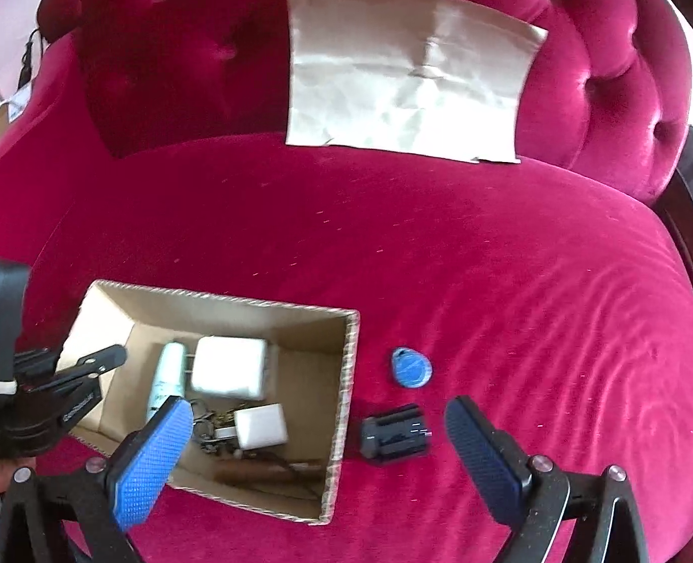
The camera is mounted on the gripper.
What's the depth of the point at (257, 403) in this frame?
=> ~7.8 inches
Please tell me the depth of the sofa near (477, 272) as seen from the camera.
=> ~10.3 inches
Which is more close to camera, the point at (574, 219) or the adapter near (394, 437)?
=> the adapter near (394, 437)
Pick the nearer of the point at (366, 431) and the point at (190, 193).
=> the point at (366, 431)
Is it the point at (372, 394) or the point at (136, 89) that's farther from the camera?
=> the point at (136, 89)
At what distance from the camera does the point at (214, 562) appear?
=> ~5.4 inches
